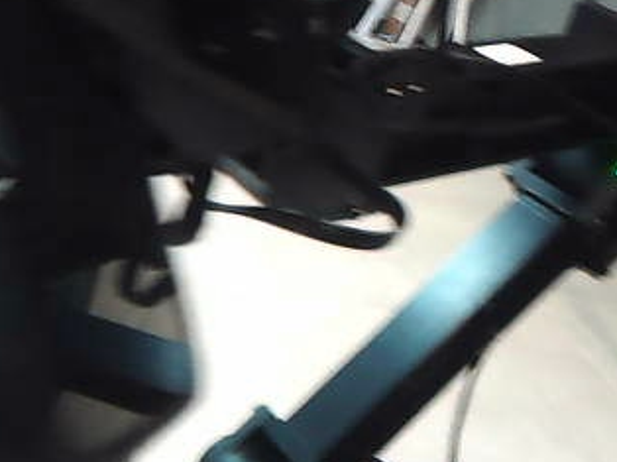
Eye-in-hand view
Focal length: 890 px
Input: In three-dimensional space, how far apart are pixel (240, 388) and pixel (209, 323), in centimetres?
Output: Approx. 26 centimetres.
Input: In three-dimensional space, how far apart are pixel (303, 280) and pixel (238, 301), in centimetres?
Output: Approx. 31 centimetres.
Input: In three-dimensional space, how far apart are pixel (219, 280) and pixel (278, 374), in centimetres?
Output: Approx. 41 centimetres.
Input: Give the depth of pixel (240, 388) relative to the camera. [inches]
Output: Approx. 86 inches.
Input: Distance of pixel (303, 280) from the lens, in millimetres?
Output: Approx. 2780 millimetres.
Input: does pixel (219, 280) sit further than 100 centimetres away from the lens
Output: Yes.
